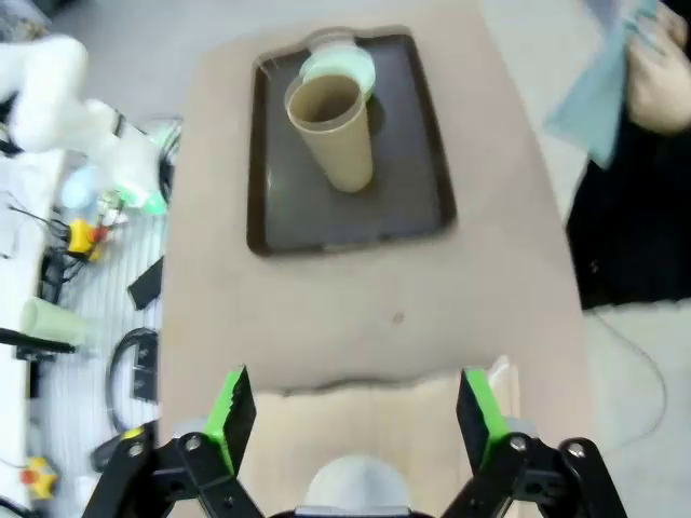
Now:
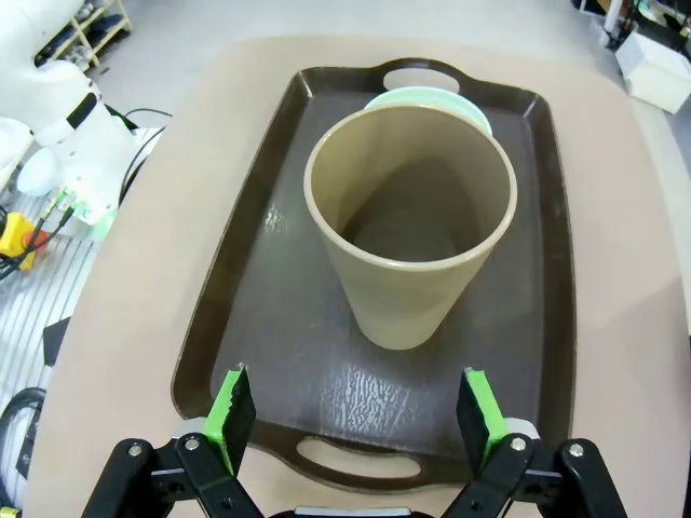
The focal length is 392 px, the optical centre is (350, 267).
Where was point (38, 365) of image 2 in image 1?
[129, 315]
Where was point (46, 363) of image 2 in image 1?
[140, 308]
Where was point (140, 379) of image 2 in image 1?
[223, 256]
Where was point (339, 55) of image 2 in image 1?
[277, 42]
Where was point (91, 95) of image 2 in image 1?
[121, 116]
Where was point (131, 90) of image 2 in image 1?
hidden
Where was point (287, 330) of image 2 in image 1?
[297, 198]
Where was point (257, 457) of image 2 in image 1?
[300, 265]
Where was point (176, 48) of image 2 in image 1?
[124, 64]
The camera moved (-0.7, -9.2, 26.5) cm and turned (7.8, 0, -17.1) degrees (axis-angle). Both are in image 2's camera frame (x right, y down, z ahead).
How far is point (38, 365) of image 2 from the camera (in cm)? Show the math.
In image 1: (129, 315)
Lens distortion: too large to triangulate
Depth by eye ≈ 45.1 cm
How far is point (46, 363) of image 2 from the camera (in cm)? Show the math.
In image 1: (140, 308)
Lens distortion: too large to triangulate
Depth by eye ≈ 44.1 cm
